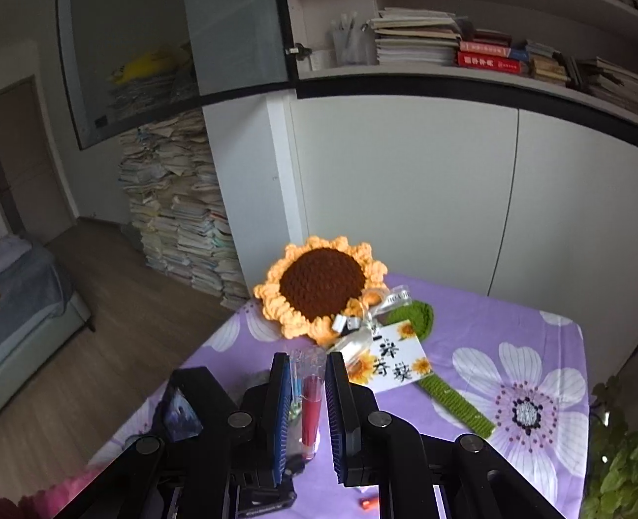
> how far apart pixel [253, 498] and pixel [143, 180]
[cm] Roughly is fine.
141 centimetres.
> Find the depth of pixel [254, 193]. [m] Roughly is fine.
0.81 metres.
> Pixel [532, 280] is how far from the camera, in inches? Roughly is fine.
24 inches.
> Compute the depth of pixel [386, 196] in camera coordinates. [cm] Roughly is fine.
70 centimetres.
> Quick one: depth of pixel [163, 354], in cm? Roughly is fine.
110 centimetres.
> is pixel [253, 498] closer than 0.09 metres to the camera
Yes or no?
No.
